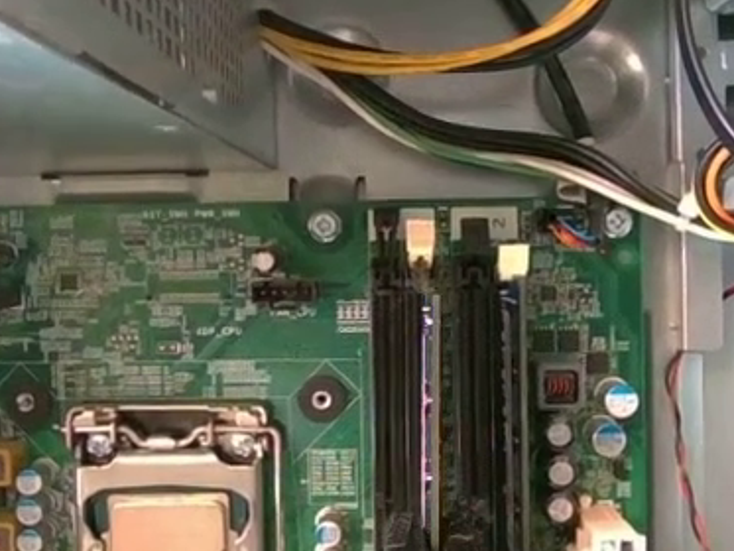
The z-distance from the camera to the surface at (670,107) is 198 millimetres.
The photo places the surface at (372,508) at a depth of 194 millimetres.
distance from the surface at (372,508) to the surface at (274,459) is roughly 27 millimetres
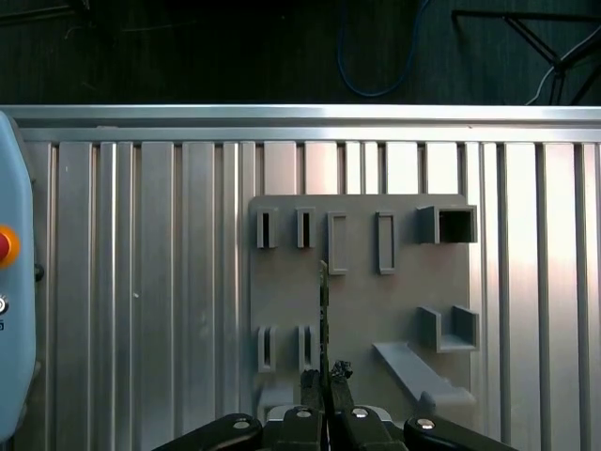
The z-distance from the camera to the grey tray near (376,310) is 351 millimetres.
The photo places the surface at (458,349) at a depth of 313 millimetres.
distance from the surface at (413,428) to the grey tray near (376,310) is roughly 252 millimetres
